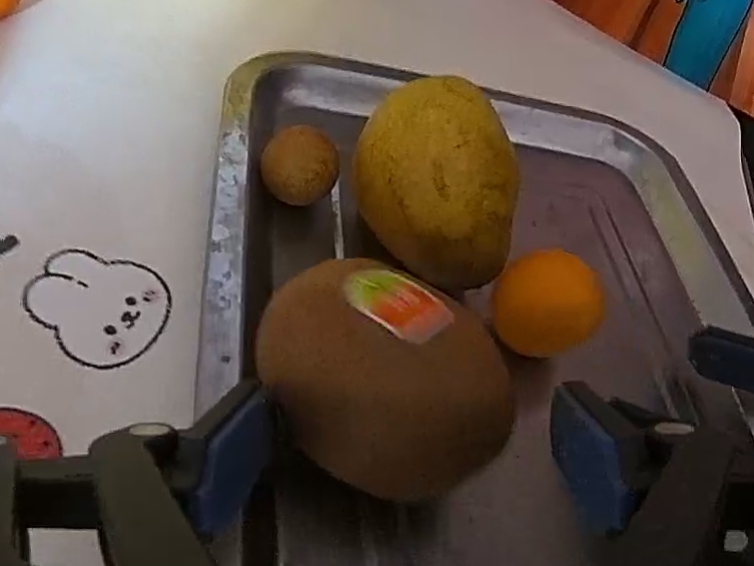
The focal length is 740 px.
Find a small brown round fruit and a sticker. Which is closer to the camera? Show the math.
Small brown round fruit: pixel (300, 156), depth ≈ 23.8 cm
Sticker: pixel (401, 319), depth ≈ 15.0 cm
Compare the depths: 15.0 < 23.8
Answer: sticker
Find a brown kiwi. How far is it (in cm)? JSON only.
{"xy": [401, 419], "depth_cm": 14.1}
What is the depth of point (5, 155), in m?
0.215
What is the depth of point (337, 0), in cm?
38.8
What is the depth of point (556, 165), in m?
0.322
